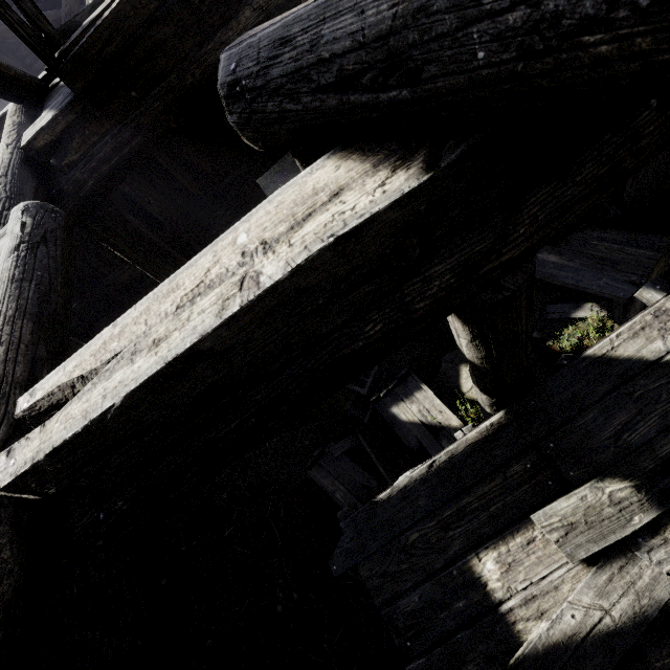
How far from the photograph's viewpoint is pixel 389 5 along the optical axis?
2.98 ft

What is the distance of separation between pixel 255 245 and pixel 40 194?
3.82 meters

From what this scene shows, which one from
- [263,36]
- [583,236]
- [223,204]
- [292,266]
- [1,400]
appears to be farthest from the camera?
[223,204]

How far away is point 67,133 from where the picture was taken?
3668 millimetres

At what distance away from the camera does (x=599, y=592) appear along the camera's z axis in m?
2.54

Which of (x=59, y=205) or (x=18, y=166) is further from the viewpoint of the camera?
(x=59, y=205)

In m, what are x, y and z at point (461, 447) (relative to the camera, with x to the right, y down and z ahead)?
(1.28, 1.14, 3.40)

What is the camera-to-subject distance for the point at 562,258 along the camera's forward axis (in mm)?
5902

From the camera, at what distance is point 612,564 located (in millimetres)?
2602

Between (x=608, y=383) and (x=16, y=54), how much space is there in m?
18.2

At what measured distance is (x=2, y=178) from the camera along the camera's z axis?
3348 mm

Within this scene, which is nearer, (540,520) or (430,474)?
(540,520)

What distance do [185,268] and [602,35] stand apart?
137 cm

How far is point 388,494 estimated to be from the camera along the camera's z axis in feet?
11.5

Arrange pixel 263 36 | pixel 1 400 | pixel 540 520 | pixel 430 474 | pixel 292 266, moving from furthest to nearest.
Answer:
pixel 430 474 → pixel 540 520 → pixel 1 400 → pixel 263 36 → pixel 292 266

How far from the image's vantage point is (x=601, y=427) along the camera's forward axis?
2986 mm

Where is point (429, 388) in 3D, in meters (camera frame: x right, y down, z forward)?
(1.78, 1.02, 6.31)

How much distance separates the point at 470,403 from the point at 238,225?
5.57 meters

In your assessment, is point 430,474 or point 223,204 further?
point 223,204

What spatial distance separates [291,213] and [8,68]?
223 inches

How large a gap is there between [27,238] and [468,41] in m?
2.94

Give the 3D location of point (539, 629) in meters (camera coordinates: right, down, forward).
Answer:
(1.55, 2.24, 2.54)

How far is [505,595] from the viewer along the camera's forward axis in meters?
2.81
